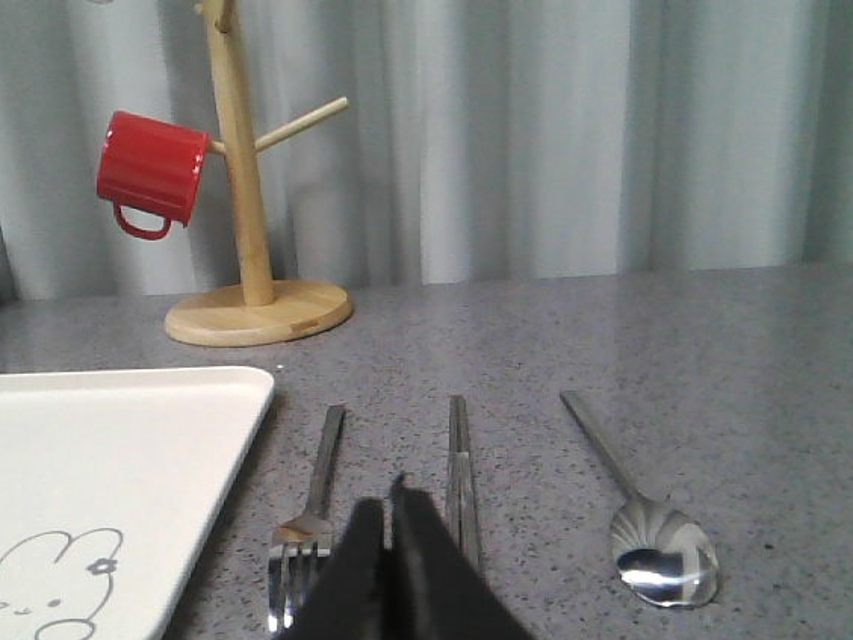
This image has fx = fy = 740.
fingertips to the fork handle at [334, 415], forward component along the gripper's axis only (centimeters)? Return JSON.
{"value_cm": 28.1}
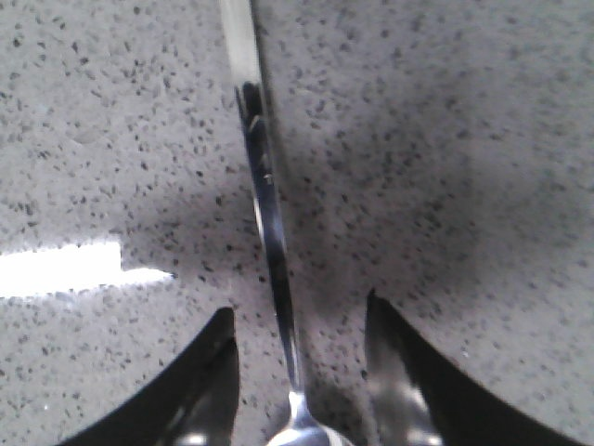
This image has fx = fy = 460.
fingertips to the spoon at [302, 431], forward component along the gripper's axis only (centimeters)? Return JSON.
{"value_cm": 2.1}
